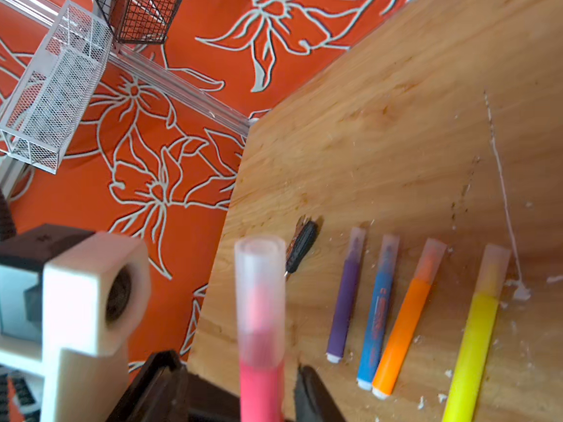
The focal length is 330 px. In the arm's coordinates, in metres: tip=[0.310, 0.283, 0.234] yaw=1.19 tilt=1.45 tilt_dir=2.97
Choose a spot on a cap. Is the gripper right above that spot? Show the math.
Cap: at (259, 288)
Spot straight below the gripper: (274, 393)
Gap right in the picture ≈ 0.020 m, ignoring height (the point only appears left of the landing spot because of the viewpoint)
Gap up in the picture ≈ 0.017 m
Picture right, in the arm's axes = (cos(yaw), sin(yaw)) = (cos(1.19), sin(1.19)) = (0.372, 0.928)
Picture up, in the arm's axes = (-sin(yaw), cos(yaw)) = (-0.928, 0.372)
Move = gap right * picture right + gap up * picture up = 0.020 * (0.372, 0.928) + 0.017 * (-0.928, 0.372) = (-0.008, 0.025) m
Goal = tip + move = (0.310, 0.283) + (-0.008, 0.025) = (0.302, 0.308) m
Distance to move = sqrt((-0.008)^2 + 0.025^2) = 0.026 m
Lined up (within 0.02 m)? 0.026 >= 0.02, so no
